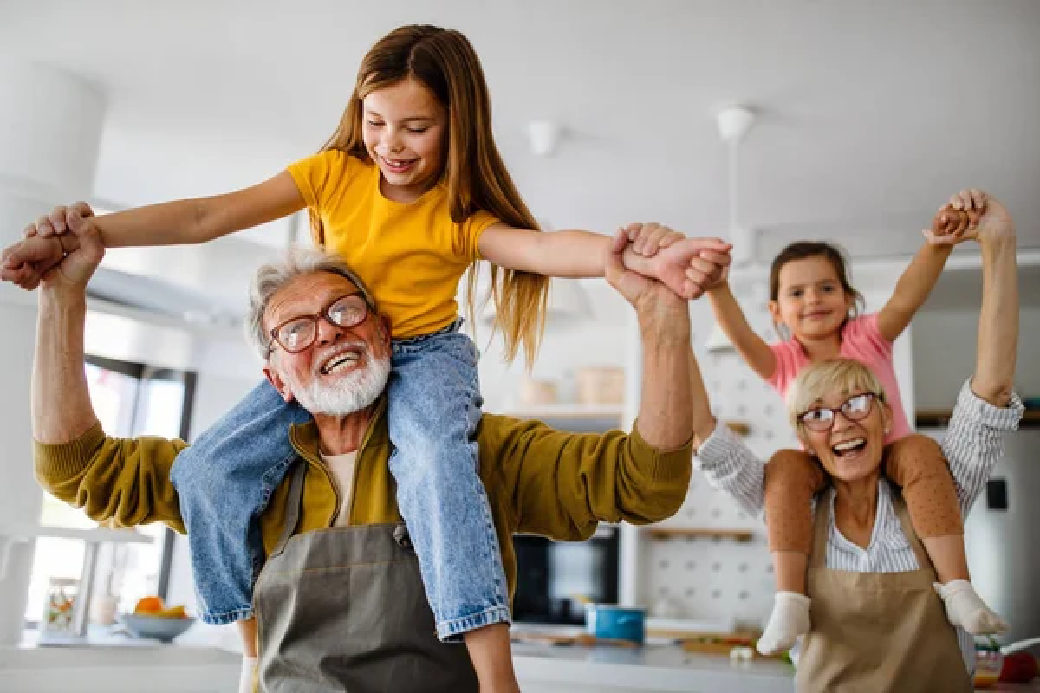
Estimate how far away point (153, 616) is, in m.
3.708
